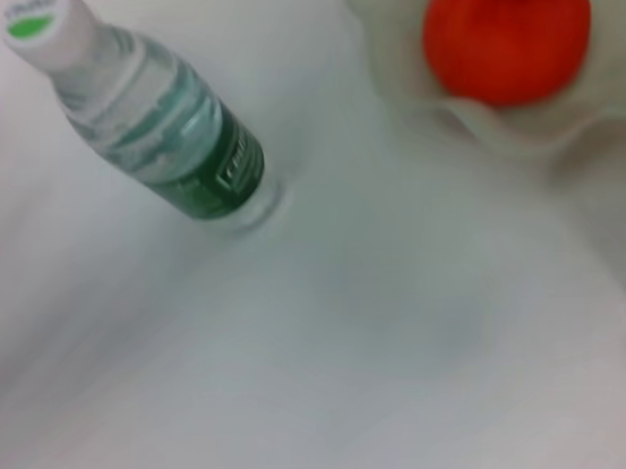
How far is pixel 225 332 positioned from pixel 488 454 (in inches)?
6.07

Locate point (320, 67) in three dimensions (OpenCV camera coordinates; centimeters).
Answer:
(0.5, -10.4, 42.7)

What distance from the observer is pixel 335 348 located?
363 millimetres

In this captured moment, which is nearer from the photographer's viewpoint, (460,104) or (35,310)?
(460,104)

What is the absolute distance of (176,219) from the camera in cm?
42.5

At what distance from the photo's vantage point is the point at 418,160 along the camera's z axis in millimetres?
383

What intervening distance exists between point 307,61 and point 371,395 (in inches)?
8.30

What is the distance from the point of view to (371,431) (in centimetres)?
34.2

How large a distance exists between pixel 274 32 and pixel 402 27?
107mm

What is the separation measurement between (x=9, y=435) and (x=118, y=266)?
4.51 inches

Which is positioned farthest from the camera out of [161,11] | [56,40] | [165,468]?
[161,11]

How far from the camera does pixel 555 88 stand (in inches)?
13.54

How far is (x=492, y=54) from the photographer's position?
336mm

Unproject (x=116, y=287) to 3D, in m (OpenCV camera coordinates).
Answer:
(-0.119, 0.032, 0.422)

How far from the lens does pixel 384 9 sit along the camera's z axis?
0.372m

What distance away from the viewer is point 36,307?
0.437 metres

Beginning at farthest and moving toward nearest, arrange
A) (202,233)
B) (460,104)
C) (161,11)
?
1. (161,11)
2. (202,233)
3. (460,104)

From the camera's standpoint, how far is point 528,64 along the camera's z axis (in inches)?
13.16

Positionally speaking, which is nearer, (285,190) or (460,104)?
(460,104)

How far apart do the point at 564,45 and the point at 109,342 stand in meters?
0.299

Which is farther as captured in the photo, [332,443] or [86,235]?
[86,235]

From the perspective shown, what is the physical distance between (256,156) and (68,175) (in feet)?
0.529

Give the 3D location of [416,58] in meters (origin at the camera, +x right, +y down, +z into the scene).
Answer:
(0.055, -0.095, 0.366)
